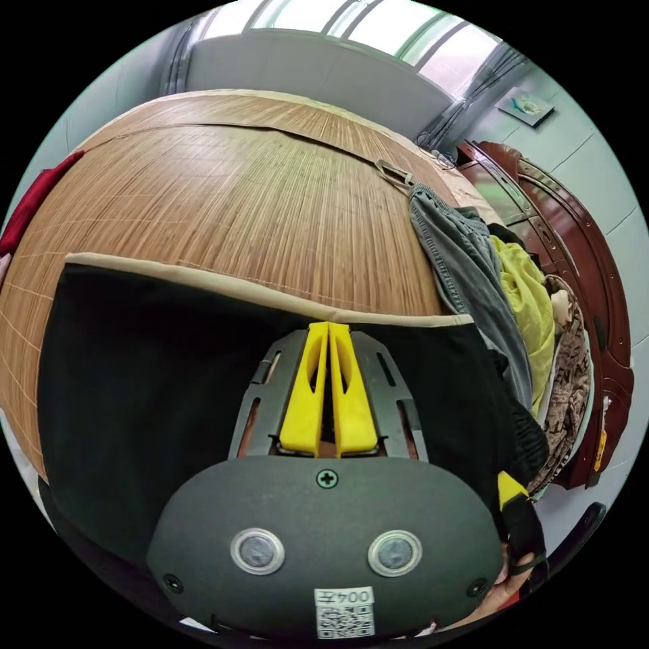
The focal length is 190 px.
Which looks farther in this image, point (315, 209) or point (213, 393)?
point (315, 209)

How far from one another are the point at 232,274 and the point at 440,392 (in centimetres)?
28.9

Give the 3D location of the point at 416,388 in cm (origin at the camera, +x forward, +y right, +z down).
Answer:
(19.9, 10.3, 6.6)

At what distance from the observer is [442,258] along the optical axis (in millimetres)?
329

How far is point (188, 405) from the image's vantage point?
0.135m

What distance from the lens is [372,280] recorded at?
292mm

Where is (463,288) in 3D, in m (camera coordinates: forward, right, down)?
(0.299, 0.258, -0.079)

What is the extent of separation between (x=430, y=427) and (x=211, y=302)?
0.262m

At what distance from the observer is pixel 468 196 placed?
2.808 feet

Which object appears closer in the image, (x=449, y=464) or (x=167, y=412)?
(x=167, y=412)

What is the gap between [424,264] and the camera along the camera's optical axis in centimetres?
36.5

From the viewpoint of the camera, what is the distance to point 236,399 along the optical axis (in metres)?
0.149

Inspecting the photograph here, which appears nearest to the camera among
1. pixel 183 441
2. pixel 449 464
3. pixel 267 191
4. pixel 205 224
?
pixel 183 441

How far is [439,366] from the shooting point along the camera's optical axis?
8.18 inches

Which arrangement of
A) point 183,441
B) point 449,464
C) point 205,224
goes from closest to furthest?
1. point 183,441
2. point 449,464
3. point 205,224

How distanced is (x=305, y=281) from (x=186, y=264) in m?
0.158

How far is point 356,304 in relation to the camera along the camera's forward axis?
26.5 centimetres

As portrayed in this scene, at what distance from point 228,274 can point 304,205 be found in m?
0.192

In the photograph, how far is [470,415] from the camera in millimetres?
189

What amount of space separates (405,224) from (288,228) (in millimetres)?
300

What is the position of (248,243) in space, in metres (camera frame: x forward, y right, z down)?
(0.233, -0.106, -0.120)

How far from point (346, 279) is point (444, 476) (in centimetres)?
26.1
